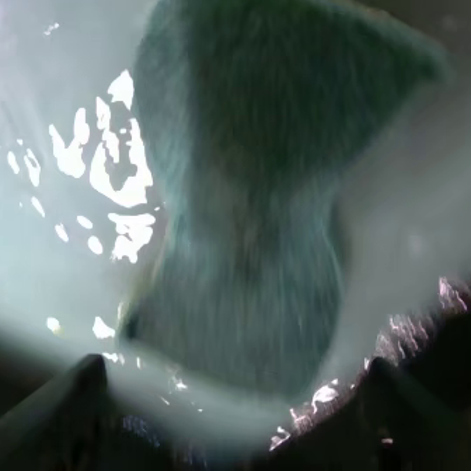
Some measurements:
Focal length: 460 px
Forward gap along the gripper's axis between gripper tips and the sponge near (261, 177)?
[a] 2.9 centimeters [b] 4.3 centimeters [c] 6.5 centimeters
b
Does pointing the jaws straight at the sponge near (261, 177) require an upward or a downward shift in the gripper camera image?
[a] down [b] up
b
